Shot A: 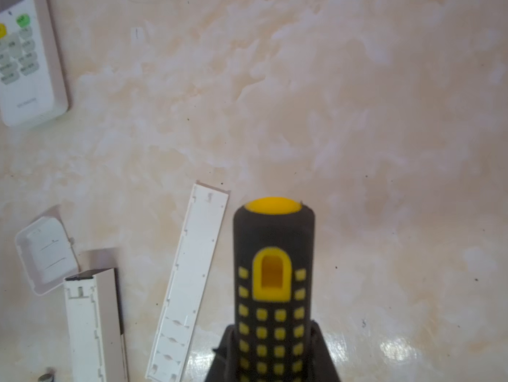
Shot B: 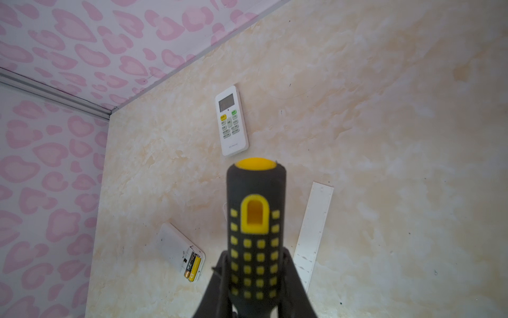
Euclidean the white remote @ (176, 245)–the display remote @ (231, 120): 261 millimetres
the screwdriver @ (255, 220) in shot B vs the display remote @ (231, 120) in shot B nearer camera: the screwdriver
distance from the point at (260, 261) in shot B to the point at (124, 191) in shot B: 585 millimetres
